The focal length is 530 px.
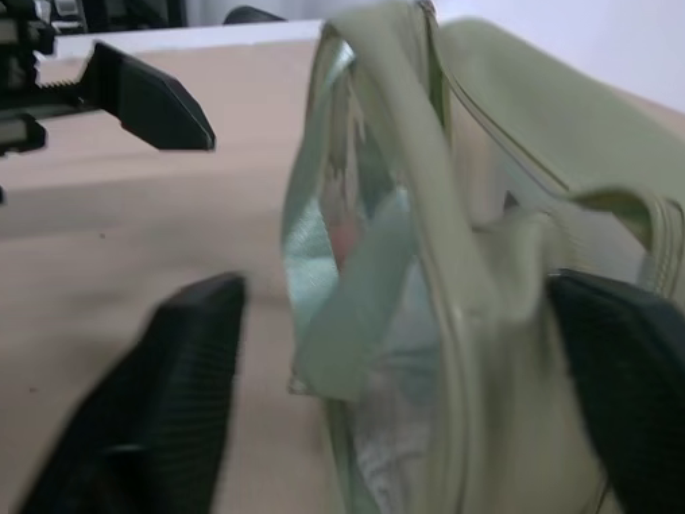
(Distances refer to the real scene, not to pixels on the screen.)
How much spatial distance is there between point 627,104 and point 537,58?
3.5 centimetres

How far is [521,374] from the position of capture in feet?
0.304

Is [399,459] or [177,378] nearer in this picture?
[177,378]

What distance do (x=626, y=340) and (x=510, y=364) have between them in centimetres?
2.1

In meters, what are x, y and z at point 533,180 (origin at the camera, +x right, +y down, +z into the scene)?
(0.047, -0.019, 0.130)

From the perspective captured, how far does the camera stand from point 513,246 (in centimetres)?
10.3

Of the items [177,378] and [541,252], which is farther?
[541,252]

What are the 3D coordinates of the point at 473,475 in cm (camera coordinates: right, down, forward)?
(2.1, 3.5, 8.7)

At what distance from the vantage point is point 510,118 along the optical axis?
151 mm

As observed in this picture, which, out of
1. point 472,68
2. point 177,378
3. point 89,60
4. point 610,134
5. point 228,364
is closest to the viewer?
point 177,378

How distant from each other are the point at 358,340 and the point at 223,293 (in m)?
0.070

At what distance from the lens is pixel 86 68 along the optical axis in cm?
21.9

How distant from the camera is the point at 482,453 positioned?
89 millimetres

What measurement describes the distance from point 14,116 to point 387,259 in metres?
0.161

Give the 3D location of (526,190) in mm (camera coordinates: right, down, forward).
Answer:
(45, -16, 130)

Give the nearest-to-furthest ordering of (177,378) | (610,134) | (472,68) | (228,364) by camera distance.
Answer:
(177,378)
(228,364)
(610,134)
(472,68)

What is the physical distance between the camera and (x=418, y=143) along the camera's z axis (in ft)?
0.388

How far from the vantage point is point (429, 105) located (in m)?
0.128

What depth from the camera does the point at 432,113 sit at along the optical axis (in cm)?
12.6

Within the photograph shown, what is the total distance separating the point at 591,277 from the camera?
0.090m

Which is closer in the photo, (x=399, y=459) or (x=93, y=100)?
(x=399, y=459)

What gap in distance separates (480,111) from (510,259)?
0.230 feet

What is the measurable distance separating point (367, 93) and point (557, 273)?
0.255 ft
